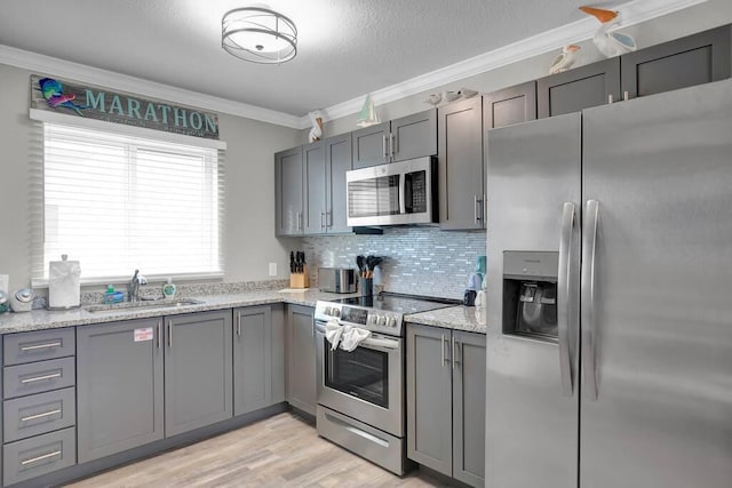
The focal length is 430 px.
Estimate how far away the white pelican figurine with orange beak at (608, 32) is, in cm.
212.3
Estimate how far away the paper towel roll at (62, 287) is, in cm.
271.1
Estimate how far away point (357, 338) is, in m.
2.631
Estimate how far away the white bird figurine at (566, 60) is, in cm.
226.2
